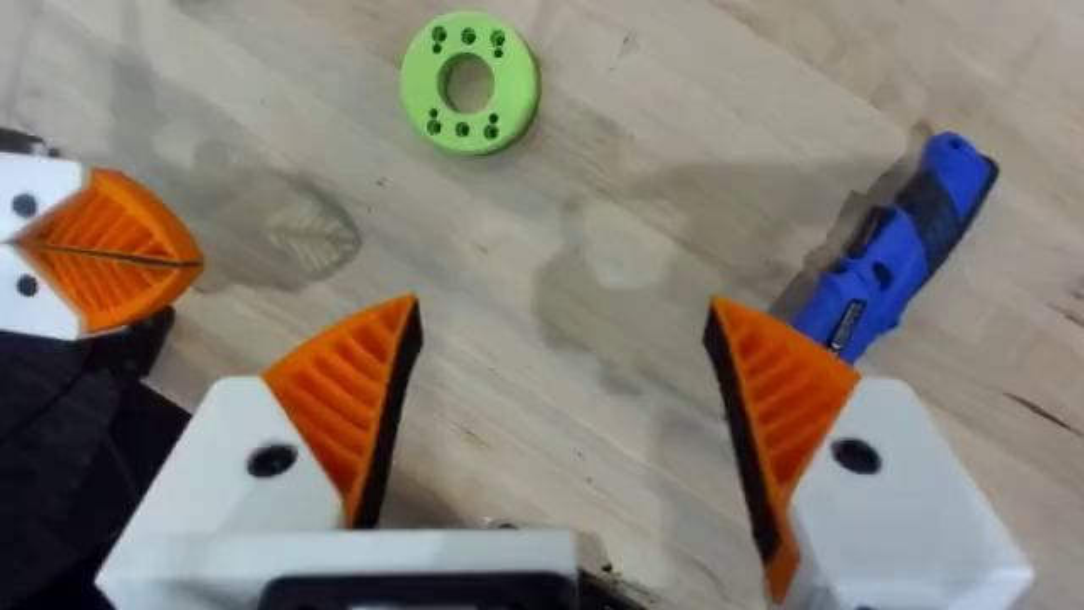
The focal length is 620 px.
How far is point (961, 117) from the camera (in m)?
0.39
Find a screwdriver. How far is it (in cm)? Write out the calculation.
Position in the image: (890, 255)
Endpoints: (864, 221), (933, 273)
Span in the image = √((933 - 864)² + (273 - 221)²) = 86 px
Real span ≈ 5.0 cm
Distance = focal length × real span / span in the image = 620 × 5.0 / 86 = 36.0 cm
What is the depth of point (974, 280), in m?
0.40
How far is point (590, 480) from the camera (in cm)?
46.0
